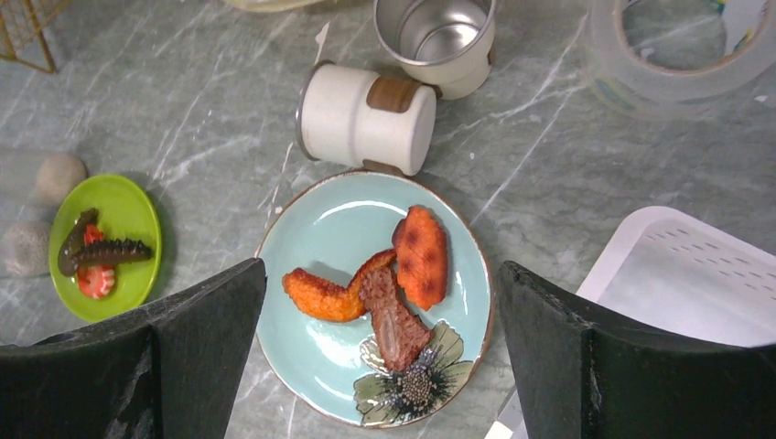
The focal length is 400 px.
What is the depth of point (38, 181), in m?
0.399
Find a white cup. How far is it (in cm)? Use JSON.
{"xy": [364, 112], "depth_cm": 26.8}
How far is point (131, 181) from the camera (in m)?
0.394
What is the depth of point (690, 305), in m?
0.263
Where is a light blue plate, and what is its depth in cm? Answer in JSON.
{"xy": [335, 224], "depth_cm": 33.2}
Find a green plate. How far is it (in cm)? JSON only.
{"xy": [109, 192], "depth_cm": 41.2}
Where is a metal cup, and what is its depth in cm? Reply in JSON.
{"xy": [435, 32], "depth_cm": 31.9}
